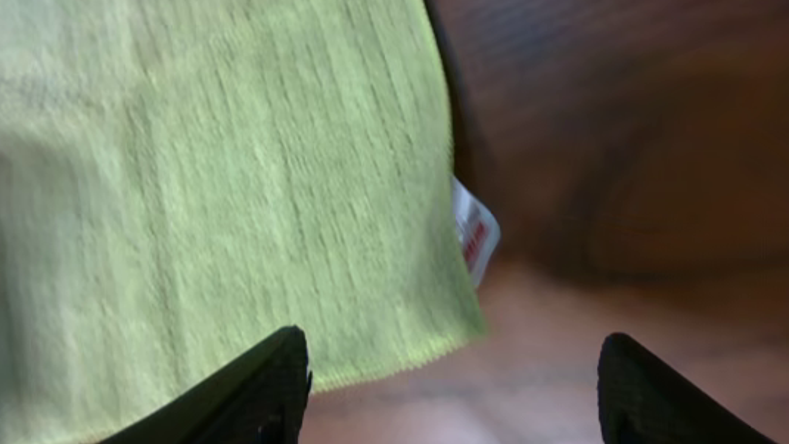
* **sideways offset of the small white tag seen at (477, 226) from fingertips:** 8 millimetres to the right
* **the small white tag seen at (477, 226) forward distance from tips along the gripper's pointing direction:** 72 millimetres
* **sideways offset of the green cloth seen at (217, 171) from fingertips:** 99 millimetres to the left
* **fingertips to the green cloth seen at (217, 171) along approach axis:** 114 millimetres
